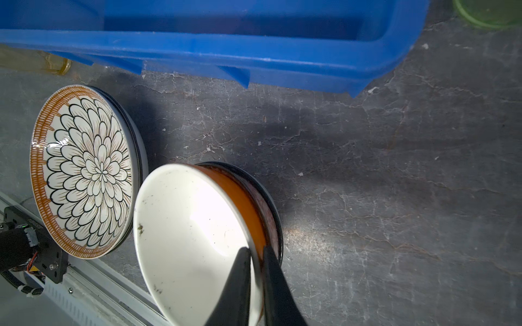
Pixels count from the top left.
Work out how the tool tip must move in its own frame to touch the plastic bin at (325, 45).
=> Right 3.3cm / up 9.2cm / forward 3.3cm.
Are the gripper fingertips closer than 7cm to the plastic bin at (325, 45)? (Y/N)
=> N.
